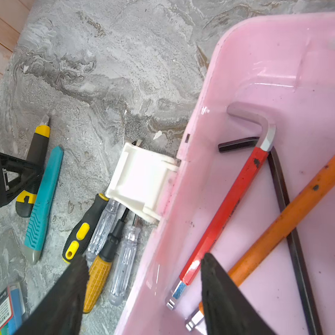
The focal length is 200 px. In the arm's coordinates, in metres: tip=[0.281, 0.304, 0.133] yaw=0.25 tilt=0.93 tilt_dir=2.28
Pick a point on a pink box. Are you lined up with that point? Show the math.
Pink box: pixel (272, 66)
Going straight down, the gripper lands at: (197, 247)
Error right in the picture ≈ 0.082 m
Error up in the picture ≈ 0.136 m
Picture right, in the arm's axes = (cos(yaw), sin(yaw)) = (cos(0.25), sin(0.25)) = (0.969, 0.247)
Picture up, in the arm's axes = (-sin(yaw), cos(yaw)) = (-0.247, 0.969)
Move = error right * picture right + error up * picture up = 0.082 * (0.969, 0.247) + 0.136 * (-0.247, 0.969) = (0.046, 0.152) m
Target = tip + move = (0.281, 0.304) + (0.046, 0.152) = (0.327, 0.456) m
Distance to move = sqrt(0.046^2 + 0.152^2) = 0.159 m
Lined up (within 0.02 m)? 0.159 >= 0.02, so no
